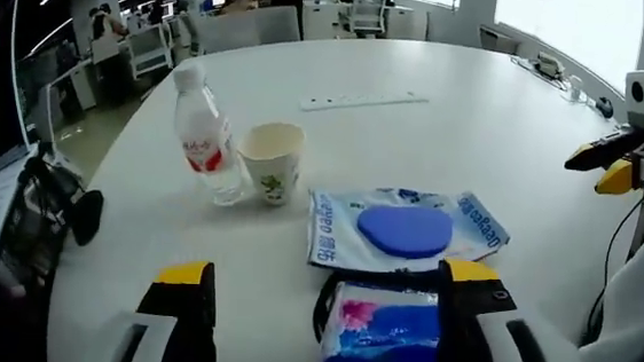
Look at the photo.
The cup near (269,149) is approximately 61 millimetres in width.
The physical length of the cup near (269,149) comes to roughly 88 millimetres.
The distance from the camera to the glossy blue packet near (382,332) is 147 millimetres.
